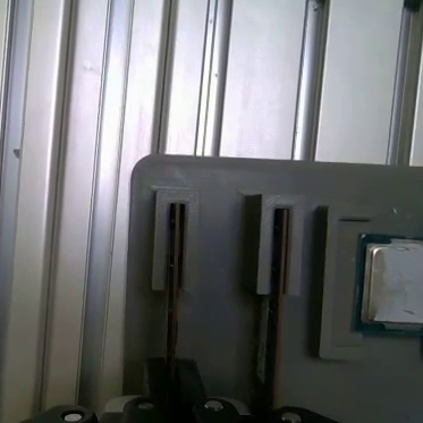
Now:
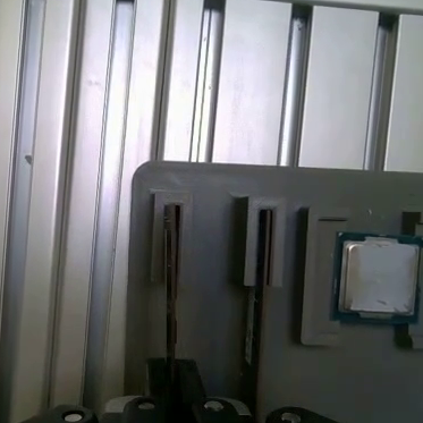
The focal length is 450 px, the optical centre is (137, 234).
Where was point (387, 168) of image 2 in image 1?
[413, 162]
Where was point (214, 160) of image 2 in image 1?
[222, 153]
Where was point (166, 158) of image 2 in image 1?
[168, 151]
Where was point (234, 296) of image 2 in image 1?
[245, 304]
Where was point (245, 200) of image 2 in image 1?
[258, 198]
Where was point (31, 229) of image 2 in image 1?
[19, 229]
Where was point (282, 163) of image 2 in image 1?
[297, 157]
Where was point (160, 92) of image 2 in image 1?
[162, 78]
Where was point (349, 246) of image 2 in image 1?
[373, 249]
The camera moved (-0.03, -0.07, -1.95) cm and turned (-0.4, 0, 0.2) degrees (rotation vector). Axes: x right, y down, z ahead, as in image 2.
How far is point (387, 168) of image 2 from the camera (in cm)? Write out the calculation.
In image 1: (413, 162)
Lens distortion: small
With the camera's turn undone = (413, 162) rotated by (0.4, 0, -0.2) degrees = (413, 158)
Parallax in x = 413 - 387 = 26 px
Pixels from centre = 413 - 137 = 276 px
Depth = (focal length · move right - pixels from centre · move ahead) / parallax = (450 · (-0.03) - 276 · (-1.95)) / 26 = (-13.5 - (-538.2)) / 26 = 524.7 / 26 = 20.2 cm
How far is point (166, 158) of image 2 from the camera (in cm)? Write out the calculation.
In image 1: (168, 151)
Lens distortion: small
With the camera's turn undone = (168, 151) rotated by (0.4, 0, -0.2) degrees = (168, 148)
Parallax in y = 148 - 158 = -10 px
Pixels from centre = 148 - 234 = -86 px
Depth = (focal length · move down - pixels from centre · move ahead) / parallax = (450 · (-0.07) - (-86) · (-1.95)) / (-10) = (-31.5 - 167.7) / (-10) = -199.2 / (-10) = 19.9 cm
